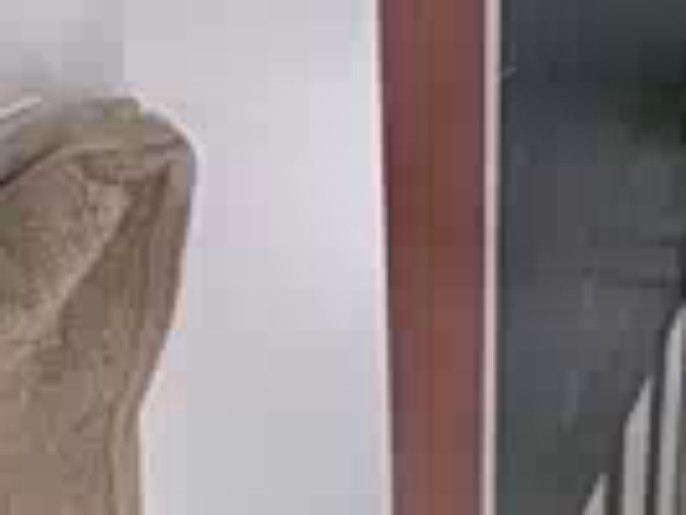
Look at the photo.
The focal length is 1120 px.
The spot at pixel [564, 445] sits 4.49 m from the camera.
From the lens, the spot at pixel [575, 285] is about 4.29 m away.
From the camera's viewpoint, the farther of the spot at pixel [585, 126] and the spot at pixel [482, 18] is the spot at pixel [585, 126].
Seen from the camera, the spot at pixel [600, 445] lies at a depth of 5.04 m.
